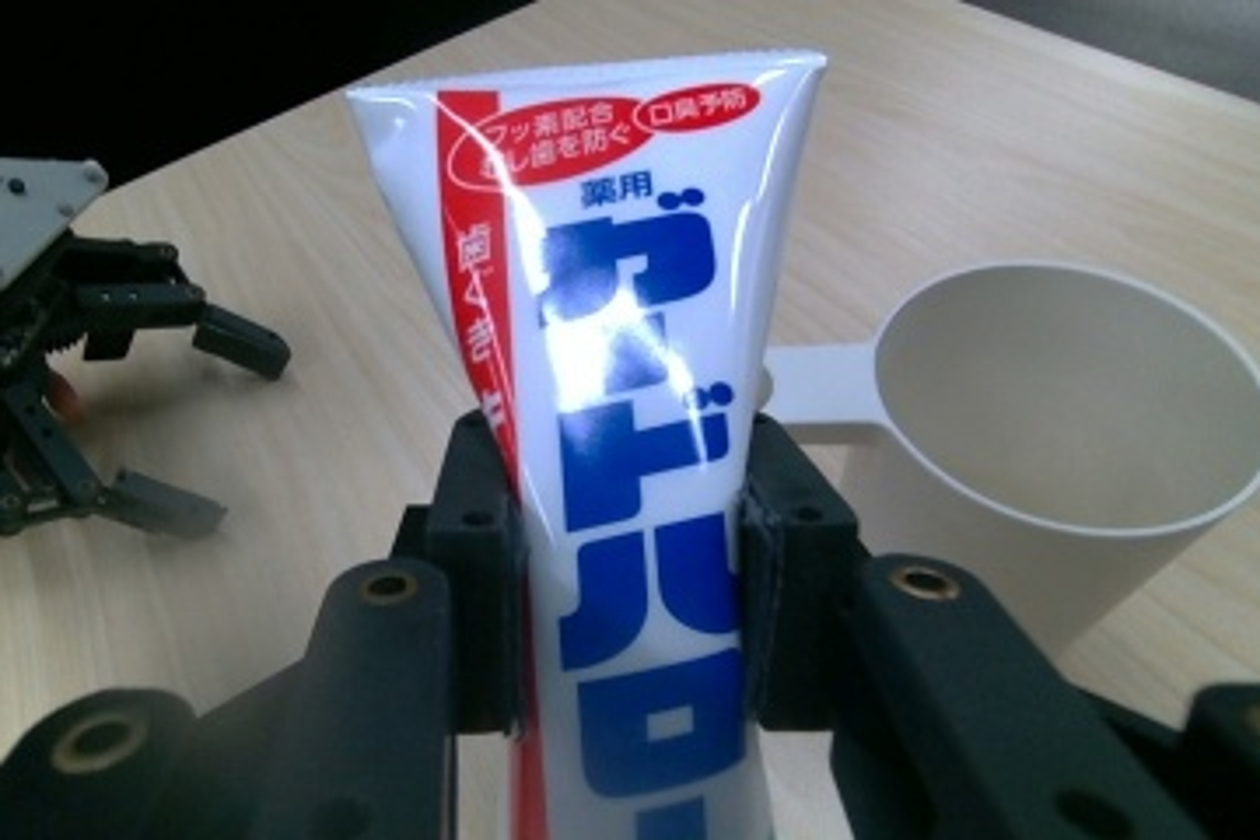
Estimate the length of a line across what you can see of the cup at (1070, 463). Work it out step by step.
Real size ≈ 7.5 cm
Opposite edges: (928, 288), (1157, 571)
Size in the image = √((1157 − 928)² + (571 − 288)²) = 364 px
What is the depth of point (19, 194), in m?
0.239
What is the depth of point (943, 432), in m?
0.214
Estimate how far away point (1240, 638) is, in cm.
21.3
